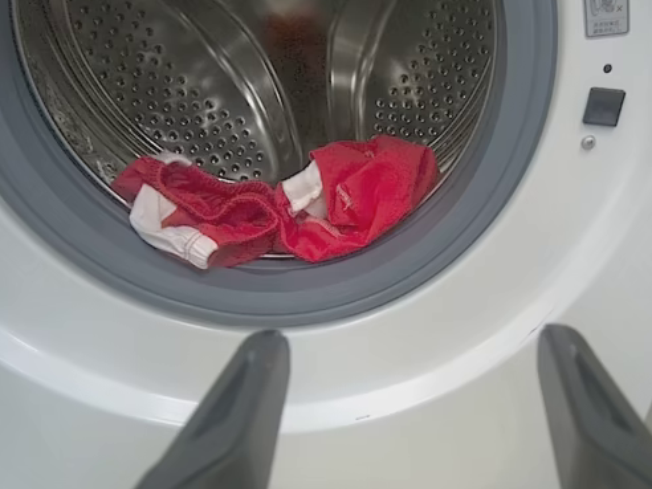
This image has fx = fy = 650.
What's the camera's distance to the spot at <383, 33>? Report lengths in millimeters. 620
What's the camera's distance to the spot at <25, 455>? Report lengths in millimeters. 465
What's the camera's distance to the spot at <70, 208>? Report lengths in millimeters. 401
What's the camera's distance to the spot at <570, 297>? Report lengths in millimeters. 402
What's the camera's distance to the spot at <255, 290>? Report lengths in millimeters. 426
What's the camera's distance to the spot at <288, 8>? Report lengths in millimeters. 604
Let me know the depth of the spot at <337, 235>. Report lengths in millimeters. 462
